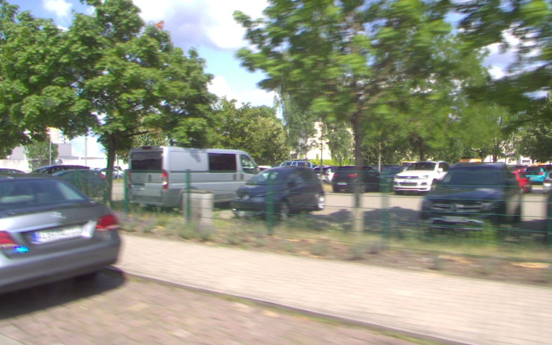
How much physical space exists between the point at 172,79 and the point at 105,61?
11.9ft

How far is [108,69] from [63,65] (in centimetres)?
138

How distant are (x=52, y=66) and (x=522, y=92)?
12.4m

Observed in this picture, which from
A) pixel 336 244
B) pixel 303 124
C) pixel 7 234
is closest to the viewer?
pixel 7 234

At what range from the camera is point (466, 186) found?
20.7 ft

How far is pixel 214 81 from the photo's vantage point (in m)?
16.3

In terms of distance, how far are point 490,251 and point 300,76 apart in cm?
420

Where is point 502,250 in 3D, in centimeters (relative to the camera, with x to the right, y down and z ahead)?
(397, 131, 736)

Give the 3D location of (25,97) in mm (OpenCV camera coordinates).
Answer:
(-8040, -2340, 15151)

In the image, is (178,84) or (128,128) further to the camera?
(128,128)

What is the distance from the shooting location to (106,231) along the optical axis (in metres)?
5.56

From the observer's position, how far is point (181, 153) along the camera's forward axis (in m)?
14.6

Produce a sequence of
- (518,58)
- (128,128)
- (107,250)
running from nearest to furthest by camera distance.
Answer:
(107,250) → (518,58) → (128,128)

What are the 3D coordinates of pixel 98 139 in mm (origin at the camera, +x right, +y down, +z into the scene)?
(-6715, -1209, 17666)

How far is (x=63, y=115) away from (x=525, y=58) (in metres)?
12.6

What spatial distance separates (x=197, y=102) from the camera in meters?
16.2

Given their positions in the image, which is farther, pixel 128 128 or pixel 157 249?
pixel 128 128

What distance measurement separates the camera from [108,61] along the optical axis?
13.2m

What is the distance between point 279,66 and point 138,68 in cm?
624

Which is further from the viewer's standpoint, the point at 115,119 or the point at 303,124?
the point at 303,124

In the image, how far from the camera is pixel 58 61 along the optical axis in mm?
13393

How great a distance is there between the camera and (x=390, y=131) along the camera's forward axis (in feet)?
73.8

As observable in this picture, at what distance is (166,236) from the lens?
29.4 ft
